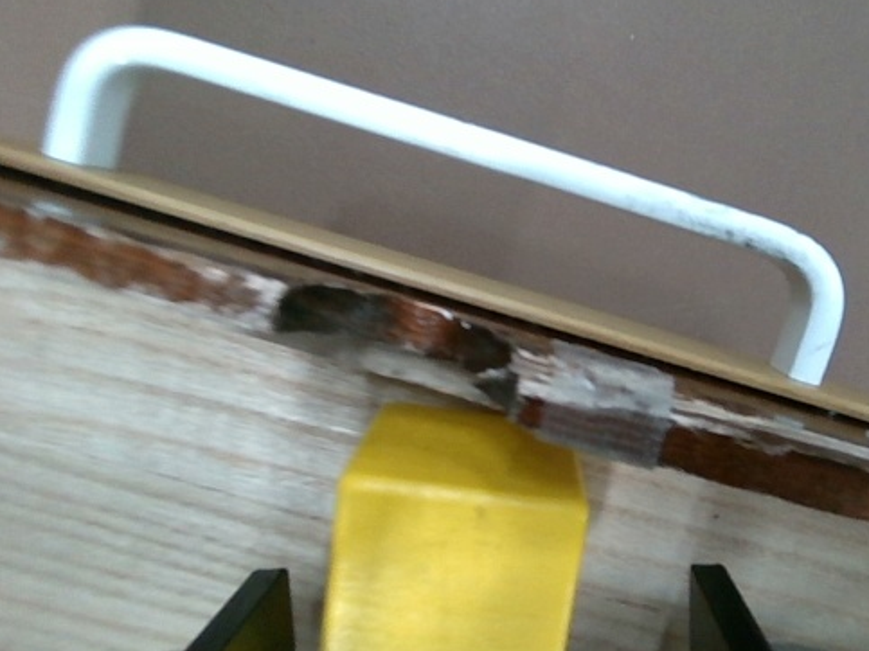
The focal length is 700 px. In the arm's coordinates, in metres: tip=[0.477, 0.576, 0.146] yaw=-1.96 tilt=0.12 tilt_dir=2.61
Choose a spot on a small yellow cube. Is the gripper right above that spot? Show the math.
Small yellow cube: at (452, 556)
Spot straight below the gripper: (491, 579)
Error right in the image ≈ -0.006 m
Error up in the image ≈ 0.022 m
Image right, in the arm's axes = (cos(yaw), sin(yaw)) = (cos(-1.96), sin(-1.96)) = (-0.379, -0.925)
Image up, in the arm's axes = (-sin(yaw), cos(yaw)) = (0.925, -0.379)
Move = error right × image right + error up × image up = -0.006 × (-0.379, -0.925) + 0.022 × (0.925, -0.379) = (0.023, -0.003) m
Target = tip + move = (0.477, 0.576) + (0.023, -0.003) = (0.500, 0.573) m
Distance to move = √(0.023² + (-0.003)²) = 0.023 m
Lined up (within 0.02 m)? 0.023 ≥ 0.02, so no
